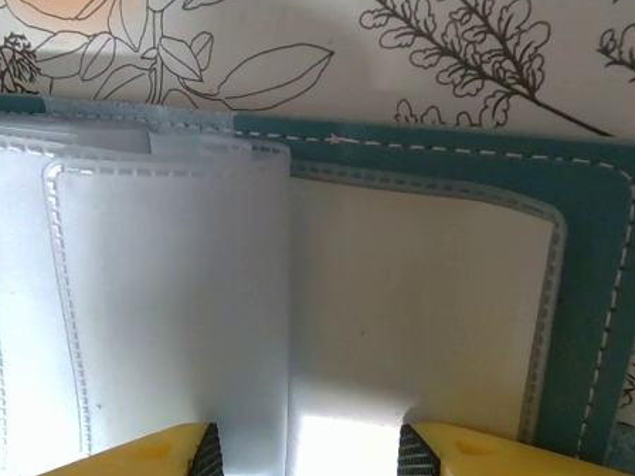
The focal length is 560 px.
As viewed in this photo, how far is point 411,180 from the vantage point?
7.8 cm

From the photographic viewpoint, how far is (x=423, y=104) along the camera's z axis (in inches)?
3.01

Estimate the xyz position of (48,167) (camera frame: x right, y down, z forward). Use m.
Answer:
(-0.045, -0.012, 0.091)

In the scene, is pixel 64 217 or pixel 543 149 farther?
pixel 64 217

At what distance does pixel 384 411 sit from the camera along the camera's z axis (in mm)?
93

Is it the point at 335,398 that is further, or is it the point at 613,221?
the point at 335,398

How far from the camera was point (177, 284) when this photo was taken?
3.42 inches

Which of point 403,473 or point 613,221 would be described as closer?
point 613,221

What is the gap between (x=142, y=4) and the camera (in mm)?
89

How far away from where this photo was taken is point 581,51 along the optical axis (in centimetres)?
6.7

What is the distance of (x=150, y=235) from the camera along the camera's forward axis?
0.09 m

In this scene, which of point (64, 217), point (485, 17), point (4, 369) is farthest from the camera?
point (4, 369)

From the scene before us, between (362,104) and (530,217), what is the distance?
0.092 feet

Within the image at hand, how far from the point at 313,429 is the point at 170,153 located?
0.180ft

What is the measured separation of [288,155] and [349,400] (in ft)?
0.14

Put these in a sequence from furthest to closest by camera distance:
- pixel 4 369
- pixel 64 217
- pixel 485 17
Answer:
pixel 4 369, pixel 64 217, pixel 485 17

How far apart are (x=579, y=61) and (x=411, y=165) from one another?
2.4 centimetres

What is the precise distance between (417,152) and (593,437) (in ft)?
0.16

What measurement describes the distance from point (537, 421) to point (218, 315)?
51mm

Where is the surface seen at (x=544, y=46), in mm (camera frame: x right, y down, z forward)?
(28, -24, 68)

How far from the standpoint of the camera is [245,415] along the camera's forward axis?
0.319 ft

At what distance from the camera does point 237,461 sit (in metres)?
0.10

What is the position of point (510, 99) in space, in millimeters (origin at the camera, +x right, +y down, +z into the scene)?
(25, -18, 72)
